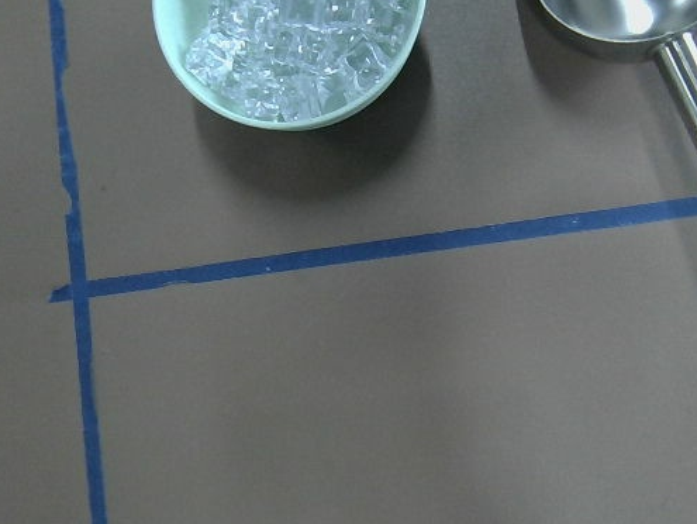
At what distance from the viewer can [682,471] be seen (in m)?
0.325

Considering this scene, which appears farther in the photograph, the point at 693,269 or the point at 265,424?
the point at 265,424

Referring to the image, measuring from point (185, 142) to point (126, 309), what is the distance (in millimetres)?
102

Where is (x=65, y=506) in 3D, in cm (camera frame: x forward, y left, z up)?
(38.5, 16.3, -14.1)

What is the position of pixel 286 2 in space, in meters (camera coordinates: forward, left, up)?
(0.338, 0.032, 0.134)

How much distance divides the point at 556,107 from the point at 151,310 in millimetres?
254

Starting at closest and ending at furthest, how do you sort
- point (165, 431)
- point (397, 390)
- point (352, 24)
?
point (352, 24)
point (397, 390)
point (165, 431)

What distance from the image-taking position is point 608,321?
1.101 feet

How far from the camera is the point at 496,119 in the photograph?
0.352 m

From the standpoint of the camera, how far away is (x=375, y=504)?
0.353m

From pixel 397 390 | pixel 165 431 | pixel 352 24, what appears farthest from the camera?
pixel 165 431

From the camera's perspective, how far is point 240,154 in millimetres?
377

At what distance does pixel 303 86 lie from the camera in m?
0.334

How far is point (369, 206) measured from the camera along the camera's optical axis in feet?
1.187

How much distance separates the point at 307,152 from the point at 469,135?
9.1cm

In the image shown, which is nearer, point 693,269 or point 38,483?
point 693,269

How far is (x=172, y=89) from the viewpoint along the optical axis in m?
0.386

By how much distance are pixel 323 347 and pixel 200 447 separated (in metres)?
0.090

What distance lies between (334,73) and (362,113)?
0.039 metres

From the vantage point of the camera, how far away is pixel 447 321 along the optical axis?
35.1cm

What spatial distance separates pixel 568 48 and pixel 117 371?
12.22 inches

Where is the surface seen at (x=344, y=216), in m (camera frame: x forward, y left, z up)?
(0.364, 0.002, 0.026)

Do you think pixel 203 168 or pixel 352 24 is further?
pixel 203 168
